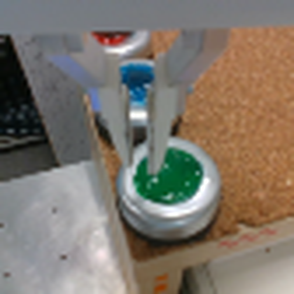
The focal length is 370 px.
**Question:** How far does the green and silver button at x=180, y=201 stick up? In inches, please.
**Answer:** 1.6 in.

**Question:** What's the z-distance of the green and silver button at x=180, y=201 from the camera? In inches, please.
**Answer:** 8.7 in.

